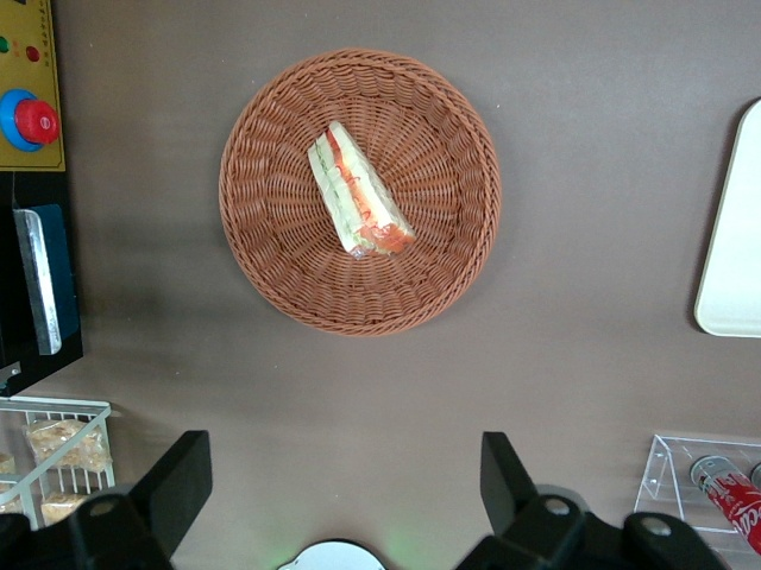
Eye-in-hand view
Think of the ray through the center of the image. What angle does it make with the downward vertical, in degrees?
17°
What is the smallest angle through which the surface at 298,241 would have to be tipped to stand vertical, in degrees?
88°
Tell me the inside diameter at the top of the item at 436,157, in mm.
274 millimetres
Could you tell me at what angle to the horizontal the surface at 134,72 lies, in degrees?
0°
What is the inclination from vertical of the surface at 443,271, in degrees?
37°
